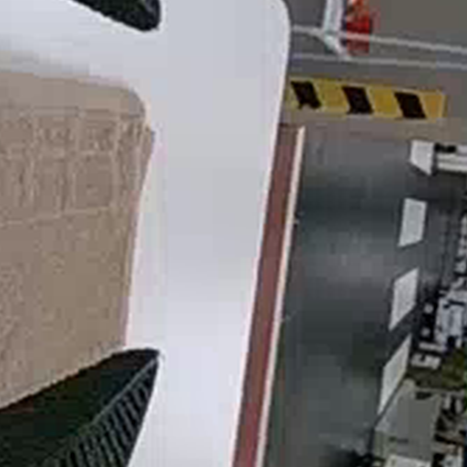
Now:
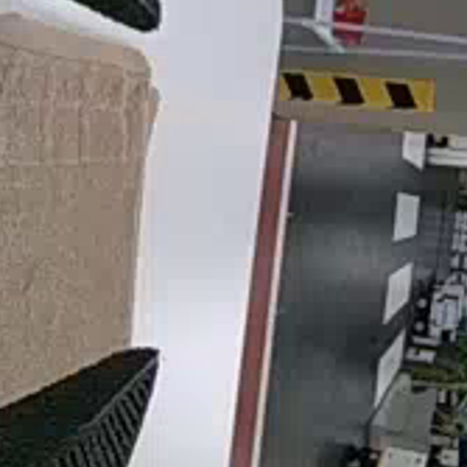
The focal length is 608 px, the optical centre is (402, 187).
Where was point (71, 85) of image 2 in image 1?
[54, 134]
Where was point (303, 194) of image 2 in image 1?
[309, 200]
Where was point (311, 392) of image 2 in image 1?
[315, 400]
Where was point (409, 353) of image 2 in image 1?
[414, 359]
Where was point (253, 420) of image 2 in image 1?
[256, 429]
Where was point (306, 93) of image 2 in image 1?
[314, 101]
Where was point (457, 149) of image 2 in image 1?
[464, 155]
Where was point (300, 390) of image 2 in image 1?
[304, 397]
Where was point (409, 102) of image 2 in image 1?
[419, 112]
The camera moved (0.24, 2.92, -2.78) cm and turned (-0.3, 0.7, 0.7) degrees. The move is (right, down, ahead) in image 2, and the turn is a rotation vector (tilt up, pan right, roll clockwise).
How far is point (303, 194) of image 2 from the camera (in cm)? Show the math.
Same point in image 1: (309, 200)
Lens distortion: small
With the camera's turn undone = (309, 200) rotated by (0.3, -0.7, -0.7) degrees = (302, 198)
Shift in y = 198 − 194 = 4 px, too small to triangulate
Depth ≈ 349.0 cm
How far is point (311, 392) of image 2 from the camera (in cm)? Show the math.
Same point in image 1: (315, 400)
Lens distortion: small
With the camera's turn undone = (315, 400) rotated by (0.3, -0.7, -0.7) degrees = (310, 398)
Shift in y = 398 − 392 = 6 px, too small to triangulate
Depth ≈ 410.5 cm
